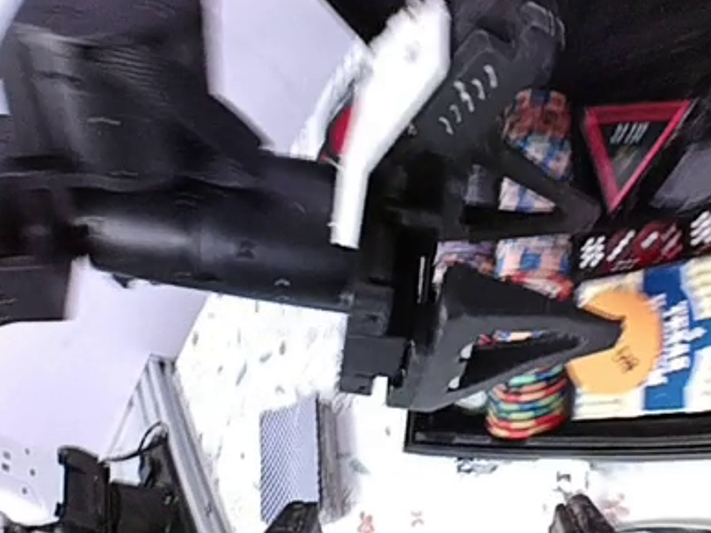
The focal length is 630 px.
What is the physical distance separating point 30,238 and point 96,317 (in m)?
0.54

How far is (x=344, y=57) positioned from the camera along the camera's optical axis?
603 mm

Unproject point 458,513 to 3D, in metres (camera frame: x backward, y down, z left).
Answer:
(-0.331, 0.140, -0.055)

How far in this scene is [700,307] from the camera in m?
0.23

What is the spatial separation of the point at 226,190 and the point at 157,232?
29mm

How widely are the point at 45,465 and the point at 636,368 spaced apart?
46.5cm

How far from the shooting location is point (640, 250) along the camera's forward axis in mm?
267

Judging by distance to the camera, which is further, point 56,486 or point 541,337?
point 56,486

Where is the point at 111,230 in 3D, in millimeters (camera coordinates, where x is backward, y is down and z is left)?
(-213, -11, 87)

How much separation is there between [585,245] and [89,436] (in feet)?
2.39

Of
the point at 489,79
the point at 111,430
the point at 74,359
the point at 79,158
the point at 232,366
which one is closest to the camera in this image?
the point at 489,79

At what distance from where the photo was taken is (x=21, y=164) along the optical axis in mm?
186

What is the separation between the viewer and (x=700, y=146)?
0.863ft

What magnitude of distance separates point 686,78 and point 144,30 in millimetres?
251

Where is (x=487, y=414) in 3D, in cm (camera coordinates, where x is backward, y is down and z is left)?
(-29.6, 7.3, -6.3)

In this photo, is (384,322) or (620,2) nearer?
(384,322)

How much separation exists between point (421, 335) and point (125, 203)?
0.11 meters

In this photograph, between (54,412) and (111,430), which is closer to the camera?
(54,412)

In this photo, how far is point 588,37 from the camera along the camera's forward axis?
302 millimetres

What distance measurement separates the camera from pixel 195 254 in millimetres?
214

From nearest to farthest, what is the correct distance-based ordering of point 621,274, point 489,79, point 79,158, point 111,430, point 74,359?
1. point 489,79
2. point 79,158
3. point 621,274
4. point 74,359
5. point 111,430

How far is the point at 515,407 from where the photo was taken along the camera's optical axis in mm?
279

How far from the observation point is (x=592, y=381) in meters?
0.26
